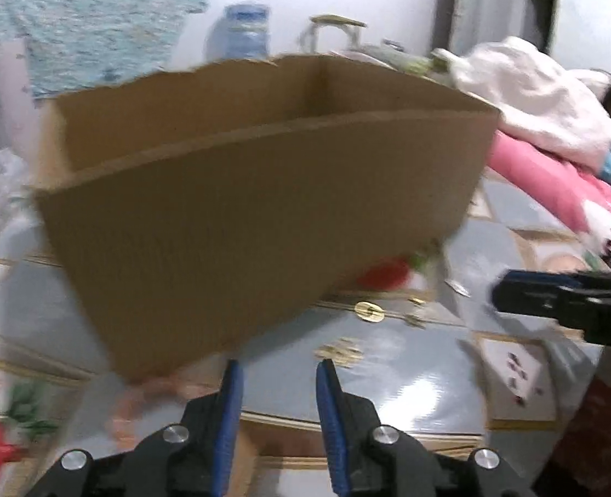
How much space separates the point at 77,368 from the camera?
0.481 ft

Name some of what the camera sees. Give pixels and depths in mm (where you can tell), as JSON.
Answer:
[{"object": "brown cardboard box", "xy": [252, 207], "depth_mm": 124}, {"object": "pink bead bracelet", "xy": [143, 404]}]

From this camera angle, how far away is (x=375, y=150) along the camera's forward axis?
146mm

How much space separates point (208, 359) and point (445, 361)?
13.3cm

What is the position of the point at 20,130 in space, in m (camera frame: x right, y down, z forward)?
(-1.437, -0.684, 1.203)

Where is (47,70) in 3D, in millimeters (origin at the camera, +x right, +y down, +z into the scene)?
(-1363, -1054, 1260)

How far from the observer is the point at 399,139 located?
152 mm

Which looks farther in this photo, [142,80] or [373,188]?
[142,80]

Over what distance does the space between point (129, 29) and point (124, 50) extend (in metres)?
0.130

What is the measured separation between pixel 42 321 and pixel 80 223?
0.465ft

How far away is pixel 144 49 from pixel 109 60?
0.206 meters

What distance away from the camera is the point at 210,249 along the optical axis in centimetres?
12.4

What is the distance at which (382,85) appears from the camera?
30.6cm

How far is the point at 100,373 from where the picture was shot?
0.483 ft

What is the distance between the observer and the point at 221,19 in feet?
5.338

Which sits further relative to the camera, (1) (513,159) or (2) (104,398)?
(1) (513,159)

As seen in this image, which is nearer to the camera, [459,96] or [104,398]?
[104,398]

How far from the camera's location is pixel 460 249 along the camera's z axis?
10.25 inches
